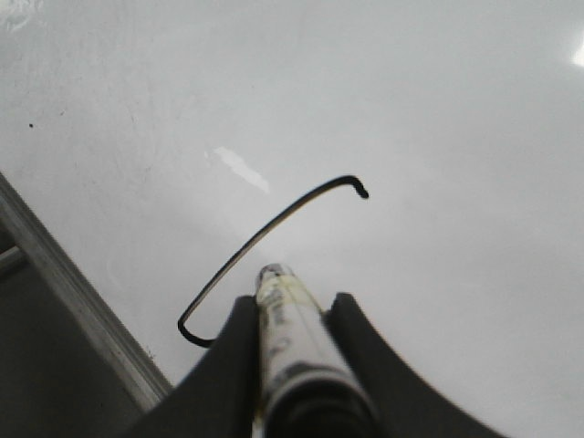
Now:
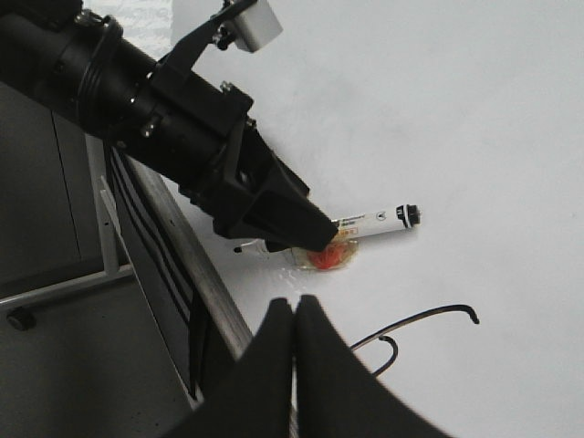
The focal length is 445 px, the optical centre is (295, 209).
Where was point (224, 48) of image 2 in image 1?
moved
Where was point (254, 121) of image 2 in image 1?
moved
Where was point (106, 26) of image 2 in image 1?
moved
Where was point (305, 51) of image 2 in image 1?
out of view
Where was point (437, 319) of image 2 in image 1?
[316, 206]
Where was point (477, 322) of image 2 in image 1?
[366, 196]
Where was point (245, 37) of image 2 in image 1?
moved
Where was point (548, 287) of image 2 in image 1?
[453, 120]
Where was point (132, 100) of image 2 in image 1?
moved
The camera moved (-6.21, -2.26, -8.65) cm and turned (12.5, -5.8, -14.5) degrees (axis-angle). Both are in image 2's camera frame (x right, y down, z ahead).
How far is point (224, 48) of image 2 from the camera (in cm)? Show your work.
Same point in image 1: it moved, so can't triangulate
Depth ≈ 26.5 cm
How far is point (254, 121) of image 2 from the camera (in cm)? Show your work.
Same point in image 1: it moved, so can't triangulate
Depth ≈ 27.2 cm
